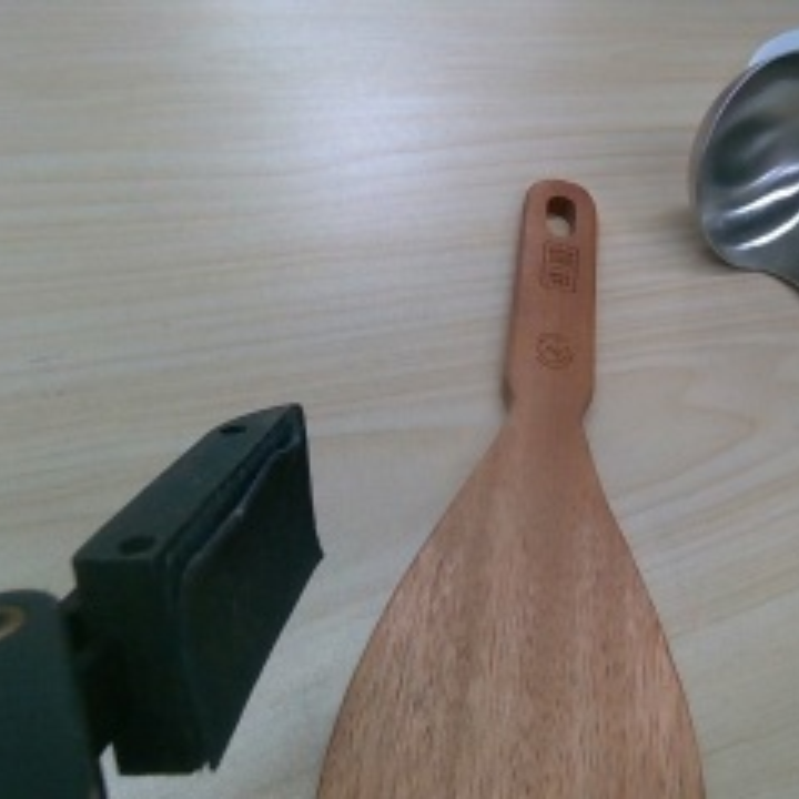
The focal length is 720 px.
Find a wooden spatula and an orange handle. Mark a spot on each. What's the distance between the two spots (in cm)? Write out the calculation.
Wooden spatula: at (514, 694), depth ≈ 14.6 cm
Orange handle: at (550, 377), depth ≈ 19.2 cm
Offset in the image plane ≈ 6.6 cm
Depth offset = 19.2 - 14.6 = 4.6 cm
Straight-line distance = √(offset in the image plane² + depth offset²) = √(6.6² + 4.6²) = 8.0 cm
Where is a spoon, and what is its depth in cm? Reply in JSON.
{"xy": [774, 158], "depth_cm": 23.5}
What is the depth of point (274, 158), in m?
0.228
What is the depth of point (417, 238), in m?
0.221
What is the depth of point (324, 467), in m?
0.172
